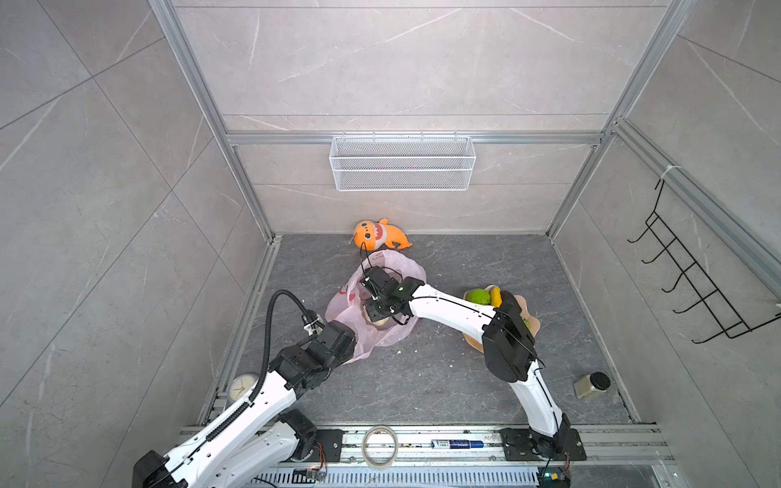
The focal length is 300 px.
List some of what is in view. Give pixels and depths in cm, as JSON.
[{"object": "roll of clear tape", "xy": [379, 427], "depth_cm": 76.4}]
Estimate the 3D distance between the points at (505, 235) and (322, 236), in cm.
76.1
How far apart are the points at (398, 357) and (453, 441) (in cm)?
26.4
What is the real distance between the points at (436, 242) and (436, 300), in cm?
61.5
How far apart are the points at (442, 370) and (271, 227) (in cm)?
89.0
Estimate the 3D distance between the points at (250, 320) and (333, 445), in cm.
50.4
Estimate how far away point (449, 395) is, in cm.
83.5
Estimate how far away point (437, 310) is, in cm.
60.8
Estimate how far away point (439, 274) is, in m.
1.105
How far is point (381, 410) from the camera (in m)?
0.809
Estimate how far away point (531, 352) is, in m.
0.571
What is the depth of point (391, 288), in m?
0.716
